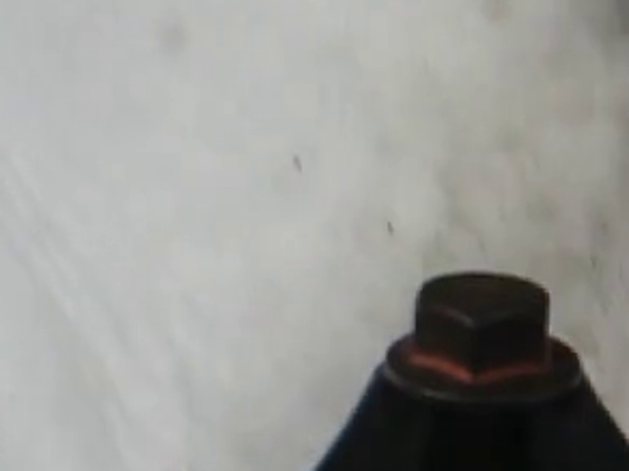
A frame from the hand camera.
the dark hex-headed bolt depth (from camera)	10 cm
